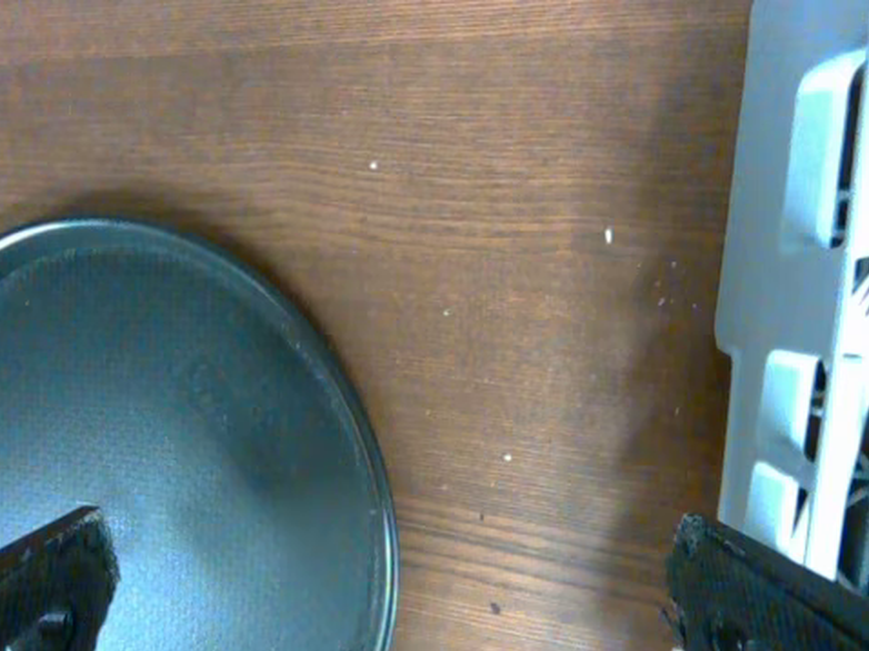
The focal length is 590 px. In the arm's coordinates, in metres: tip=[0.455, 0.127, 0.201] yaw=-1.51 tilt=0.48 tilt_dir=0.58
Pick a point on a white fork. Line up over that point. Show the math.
White fork: pixel (859, 380)
Where the gripper would land: (497, 388)
Error right in the picture ~ 0.109 m
Error up in the picture ~ 0.018 m
Picture right, in the arm's axes = (cos(yaw), sin(yaw)) = (cos(-1.51), sin(-1.51)) = (0.061, -0.998)
Picture up, in the arm's axes = (-sin(yaw), cos(yaw)) = (0.998, 0.061)
Move = error right * picture right + error up * picture up = 0.109 * (0.061, -0.998) + 0.018 * (0.998, 0.061) = (0.025, -0.108) m
New position = tip + move = (0.455, 0.127) + (0.025, -0.108) = (0.480, 0.019) m
Distance to move = sqrt(0.025**2 + (-0.108)**2) = 0.111 m
Lined up already (within 0.02 m)? 0.111 >= 0.02, so no
